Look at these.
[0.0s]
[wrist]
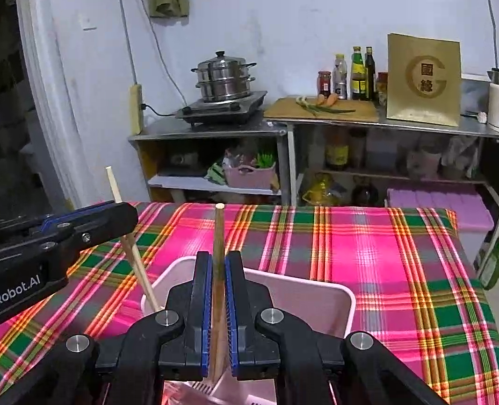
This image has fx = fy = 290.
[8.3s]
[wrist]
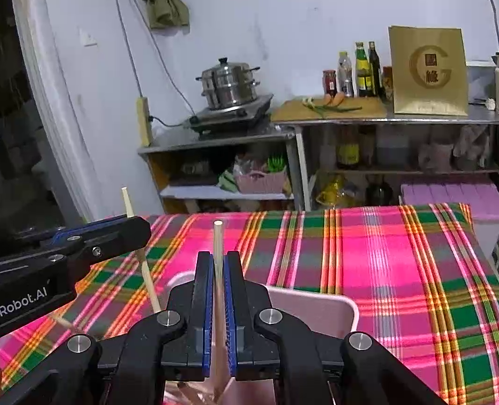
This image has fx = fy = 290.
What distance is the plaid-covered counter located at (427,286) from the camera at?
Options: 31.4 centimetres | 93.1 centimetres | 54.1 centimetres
31.4 centimetres

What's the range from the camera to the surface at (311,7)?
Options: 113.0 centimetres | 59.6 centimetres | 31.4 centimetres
113.0 centimetres

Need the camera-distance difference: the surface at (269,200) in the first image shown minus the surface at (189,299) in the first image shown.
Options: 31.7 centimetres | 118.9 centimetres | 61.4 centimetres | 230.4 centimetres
118.9 centimetres

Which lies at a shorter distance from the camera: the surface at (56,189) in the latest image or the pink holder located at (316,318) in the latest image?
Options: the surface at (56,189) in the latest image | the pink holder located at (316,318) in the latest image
the pink holder located at (316,318) in the latest image

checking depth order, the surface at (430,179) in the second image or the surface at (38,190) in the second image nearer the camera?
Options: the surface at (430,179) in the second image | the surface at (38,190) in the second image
the surface at (430,179) in the second image

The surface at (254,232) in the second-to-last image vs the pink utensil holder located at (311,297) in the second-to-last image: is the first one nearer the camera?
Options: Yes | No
No

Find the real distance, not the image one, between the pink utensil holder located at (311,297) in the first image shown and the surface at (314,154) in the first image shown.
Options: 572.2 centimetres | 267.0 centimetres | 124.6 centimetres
124.6 centimetres

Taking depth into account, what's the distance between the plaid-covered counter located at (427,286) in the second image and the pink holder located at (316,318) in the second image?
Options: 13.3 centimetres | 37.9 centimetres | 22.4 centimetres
22.4 centimetres

